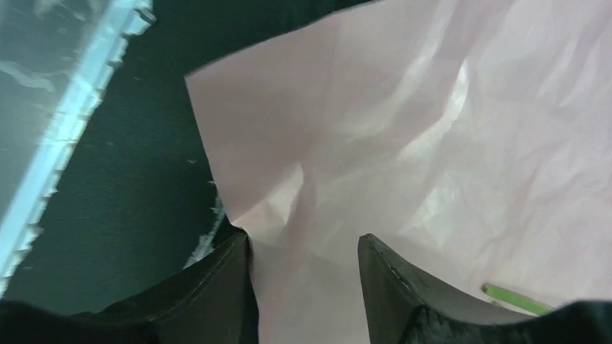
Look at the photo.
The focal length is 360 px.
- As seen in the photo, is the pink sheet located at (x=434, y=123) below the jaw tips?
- No.
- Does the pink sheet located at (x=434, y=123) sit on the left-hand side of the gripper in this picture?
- No.
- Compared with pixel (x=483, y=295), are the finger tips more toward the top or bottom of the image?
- The finger tips are closer to the top edge than pixel (x=483, y=295).
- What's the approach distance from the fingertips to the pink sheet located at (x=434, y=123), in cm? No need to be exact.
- That'd be 5 centimeters.
